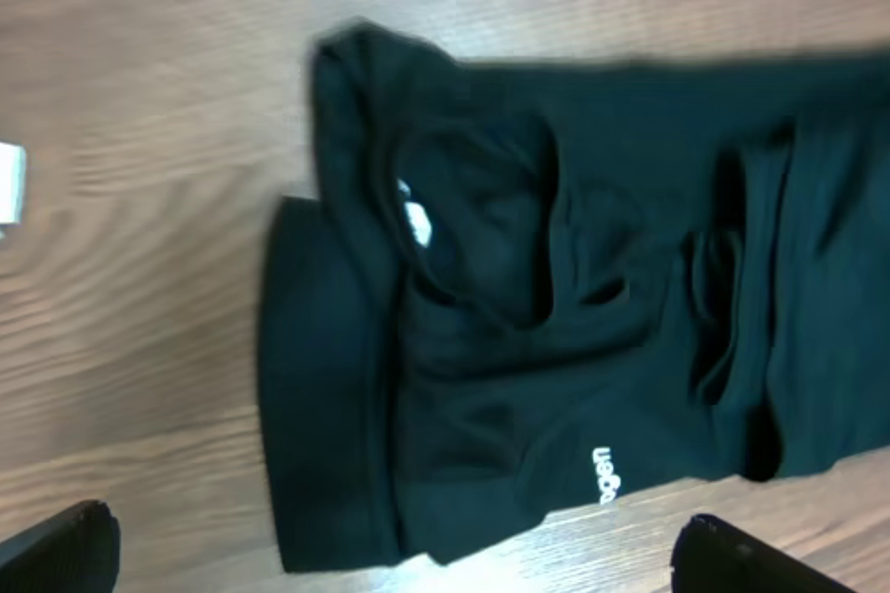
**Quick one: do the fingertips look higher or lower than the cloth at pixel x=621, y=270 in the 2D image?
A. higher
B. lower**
B

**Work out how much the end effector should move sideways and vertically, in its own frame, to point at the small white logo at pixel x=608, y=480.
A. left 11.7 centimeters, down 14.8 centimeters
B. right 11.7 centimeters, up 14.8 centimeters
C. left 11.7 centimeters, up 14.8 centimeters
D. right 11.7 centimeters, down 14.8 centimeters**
D

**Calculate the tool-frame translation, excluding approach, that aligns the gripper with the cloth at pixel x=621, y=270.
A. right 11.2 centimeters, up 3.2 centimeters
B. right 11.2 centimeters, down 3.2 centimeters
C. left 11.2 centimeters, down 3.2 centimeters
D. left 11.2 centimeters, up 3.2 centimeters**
B

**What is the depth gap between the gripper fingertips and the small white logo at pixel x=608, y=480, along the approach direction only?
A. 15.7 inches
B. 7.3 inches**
B

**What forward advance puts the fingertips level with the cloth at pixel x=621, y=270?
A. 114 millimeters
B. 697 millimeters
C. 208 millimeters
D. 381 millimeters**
C

